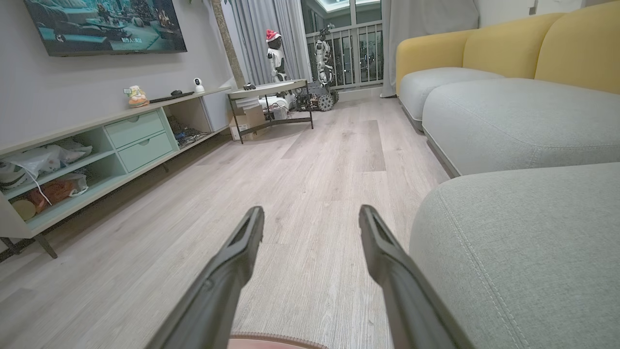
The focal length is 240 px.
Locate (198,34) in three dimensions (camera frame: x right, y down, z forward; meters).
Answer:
(-1.171, -1.493, 2.533)

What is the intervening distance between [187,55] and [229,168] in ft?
4.675

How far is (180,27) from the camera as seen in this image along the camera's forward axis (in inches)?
90.37

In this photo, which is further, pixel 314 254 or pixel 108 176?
pixel 108 176

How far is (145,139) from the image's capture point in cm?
156.5

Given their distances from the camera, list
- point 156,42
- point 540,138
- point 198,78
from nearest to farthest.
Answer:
1. point 540,138
2. point 156,42
3. point 198,78

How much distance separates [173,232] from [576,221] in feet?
4.199

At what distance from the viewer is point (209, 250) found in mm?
950

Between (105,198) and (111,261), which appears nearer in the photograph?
(111,261)

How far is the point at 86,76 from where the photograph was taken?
4.940 ft

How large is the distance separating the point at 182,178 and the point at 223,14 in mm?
1912

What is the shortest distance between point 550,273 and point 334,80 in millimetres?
3595

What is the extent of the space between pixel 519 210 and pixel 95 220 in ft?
6.130

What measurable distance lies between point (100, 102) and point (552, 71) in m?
2.684

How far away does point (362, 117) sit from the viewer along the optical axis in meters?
2.484

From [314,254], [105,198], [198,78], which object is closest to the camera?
[314,254]

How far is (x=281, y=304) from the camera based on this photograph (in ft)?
2.227

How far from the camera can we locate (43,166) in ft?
3.674

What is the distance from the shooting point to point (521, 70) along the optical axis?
142.5cm

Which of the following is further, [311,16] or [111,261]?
[311,16]

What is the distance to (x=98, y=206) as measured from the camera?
1.561 m

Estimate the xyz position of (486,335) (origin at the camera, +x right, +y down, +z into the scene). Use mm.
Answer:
(176, 159, 235)

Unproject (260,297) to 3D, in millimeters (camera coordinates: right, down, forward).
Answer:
(-143, 359, 713)
